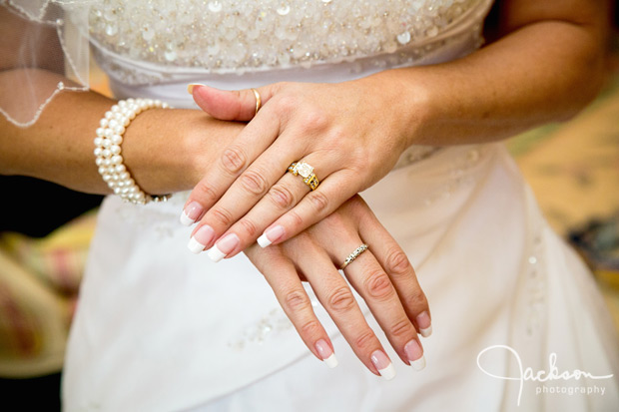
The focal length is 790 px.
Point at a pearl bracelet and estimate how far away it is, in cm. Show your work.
Position in the image: (114, 150)
Endpoints: (121, 100), (123, 200)
Size in pixels = √((123 − 121)² + (200 − 100)²) = 100 px
Physical size ≈ 6.8 cm
Depth = focal length × physical size / size in pixels = 790 × 6.8 / 100 = 53.7 cm
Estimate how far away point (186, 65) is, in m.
0.563
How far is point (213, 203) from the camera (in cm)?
50.0
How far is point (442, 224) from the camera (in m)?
0.625
